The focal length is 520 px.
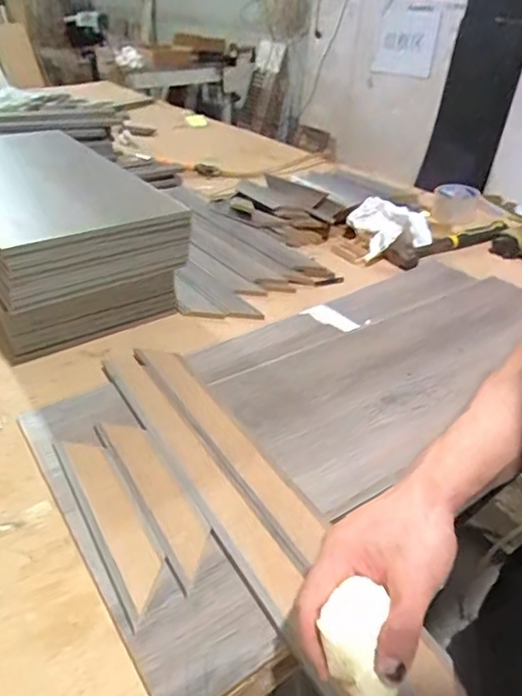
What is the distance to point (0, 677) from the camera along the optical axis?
14.28 inches

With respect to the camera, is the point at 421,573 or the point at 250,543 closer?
the point at 421,573

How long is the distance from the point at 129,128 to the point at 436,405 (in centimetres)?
132.5

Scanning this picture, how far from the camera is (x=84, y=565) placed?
0.433 metres

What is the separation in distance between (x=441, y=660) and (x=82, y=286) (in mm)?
530

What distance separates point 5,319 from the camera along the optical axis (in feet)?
2.147

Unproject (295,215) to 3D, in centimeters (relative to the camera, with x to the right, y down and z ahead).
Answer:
(6.8, -26.0, 101.3)

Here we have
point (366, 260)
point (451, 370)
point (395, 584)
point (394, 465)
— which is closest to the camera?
point (395, 584)

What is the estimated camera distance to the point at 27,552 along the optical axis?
446 mm

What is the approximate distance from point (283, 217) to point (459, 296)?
38.3cm

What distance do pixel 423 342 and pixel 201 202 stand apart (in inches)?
28.24

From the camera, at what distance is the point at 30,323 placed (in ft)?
2.178

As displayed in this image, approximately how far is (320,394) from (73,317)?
1.130 feet

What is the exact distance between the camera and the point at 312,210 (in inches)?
40.18

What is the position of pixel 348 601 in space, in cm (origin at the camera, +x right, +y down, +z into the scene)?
(5.6, 16.3, 33.2)

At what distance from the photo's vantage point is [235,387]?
61.6 cm

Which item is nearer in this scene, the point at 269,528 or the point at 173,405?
the point at 269,528

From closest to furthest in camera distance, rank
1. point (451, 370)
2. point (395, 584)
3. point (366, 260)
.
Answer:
point (395, 584) → point (451, 370) → point (366, 260)

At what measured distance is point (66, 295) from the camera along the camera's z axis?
24.80 inches

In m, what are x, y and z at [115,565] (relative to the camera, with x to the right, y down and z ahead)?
(-0.120, 0.179, 0.426)

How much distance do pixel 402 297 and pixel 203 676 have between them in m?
0.604

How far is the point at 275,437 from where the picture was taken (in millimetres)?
543
